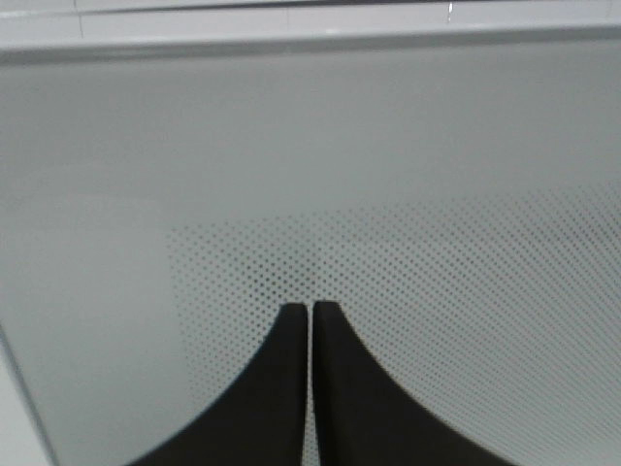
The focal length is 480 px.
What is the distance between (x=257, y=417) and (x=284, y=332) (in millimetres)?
29

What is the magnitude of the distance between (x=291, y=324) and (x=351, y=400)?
0.029 meters

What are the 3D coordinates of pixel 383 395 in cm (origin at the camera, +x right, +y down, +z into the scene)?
(1.2, 3.0, 7.8)

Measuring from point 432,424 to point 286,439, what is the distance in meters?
0.021

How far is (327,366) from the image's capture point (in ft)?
0.289

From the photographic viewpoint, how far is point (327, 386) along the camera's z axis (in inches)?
3.40

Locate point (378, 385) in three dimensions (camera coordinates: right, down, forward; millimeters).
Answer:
(12, 29, 80)

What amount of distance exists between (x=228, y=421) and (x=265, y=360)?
0.020m

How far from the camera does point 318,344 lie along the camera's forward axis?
0.321 ft

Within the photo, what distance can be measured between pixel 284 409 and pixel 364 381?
0.016m

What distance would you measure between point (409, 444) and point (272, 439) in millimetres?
18

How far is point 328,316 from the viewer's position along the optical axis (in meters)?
0.107

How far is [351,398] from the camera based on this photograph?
3.00 inches

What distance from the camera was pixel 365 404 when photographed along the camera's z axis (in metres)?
0.075

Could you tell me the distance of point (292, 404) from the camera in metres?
0.075

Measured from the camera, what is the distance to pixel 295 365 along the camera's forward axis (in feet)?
0.287

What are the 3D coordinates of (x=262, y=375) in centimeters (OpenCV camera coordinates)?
(-0.8, 2.8, 8.4)

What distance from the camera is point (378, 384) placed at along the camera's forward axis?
0.081 metres
